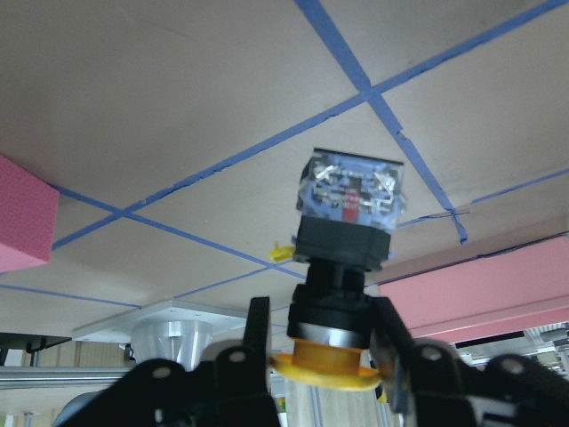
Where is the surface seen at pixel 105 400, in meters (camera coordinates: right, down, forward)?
(-0.041, 0.041, 0.091)

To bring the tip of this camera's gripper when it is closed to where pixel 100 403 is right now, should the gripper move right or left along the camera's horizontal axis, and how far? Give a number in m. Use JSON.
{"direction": "left", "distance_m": 0.053}

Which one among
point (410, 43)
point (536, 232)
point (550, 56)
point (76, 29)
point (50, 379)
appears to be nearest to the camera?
point (76, 29)

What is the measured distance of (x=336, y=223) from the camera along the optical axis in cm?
13.4

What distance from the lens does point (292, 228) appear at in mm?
452

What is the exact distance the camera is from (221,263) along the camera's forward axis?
52.3 cm

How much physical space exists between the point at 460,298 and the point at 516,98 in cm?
42.8

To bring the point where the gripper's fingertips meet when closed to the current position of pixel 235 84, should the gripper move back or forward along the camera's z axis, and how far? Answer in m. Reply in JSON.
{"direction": "forward", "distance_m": 0.087}

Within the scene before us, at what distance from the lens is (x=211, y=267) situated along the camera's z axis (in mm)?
528

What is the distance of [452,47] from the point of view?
0.797 ft

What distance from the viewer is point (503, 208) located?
0.482m

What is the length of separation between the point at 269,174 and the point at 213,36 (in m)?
0.145

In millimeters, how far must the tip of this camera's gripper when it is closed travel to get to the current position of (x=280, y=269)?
422

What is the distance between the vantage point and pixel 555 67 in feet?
0.885

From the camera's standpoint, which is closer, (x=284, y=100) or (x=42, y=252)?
(x=284, y=100)

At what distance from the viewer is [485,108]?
11.85 inches

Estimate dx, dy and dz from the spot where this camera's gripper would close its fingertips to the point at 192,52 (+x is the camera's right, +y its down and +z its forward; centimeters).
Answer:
(-6.4, -12.4, 6.2)

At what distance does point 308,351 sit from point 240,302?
591 millimetres

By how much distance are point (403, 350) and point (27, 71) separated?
22.9 centimetres

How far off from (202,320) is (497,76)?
2.032 feet

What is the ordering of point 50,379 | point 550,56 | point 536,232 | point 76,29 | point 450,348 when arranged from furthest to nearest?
1. point 50,379
2. point 536,232
3. point 550,56
4. point 76,29
5. point 450,348

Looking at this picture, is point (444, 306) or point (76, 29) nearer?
point (76, 29)

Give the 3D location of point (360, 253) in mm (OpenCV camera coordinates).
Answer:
(22, 13, 132)

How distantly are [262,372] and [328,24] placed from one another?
181mm

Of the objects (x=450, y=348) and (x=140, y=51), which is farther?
(x=140, y=51)

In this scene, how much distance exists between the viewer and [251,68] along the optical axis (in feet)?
0.778

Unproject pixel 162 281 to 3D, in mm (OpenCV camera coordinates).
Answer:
(-173, 92, 554)
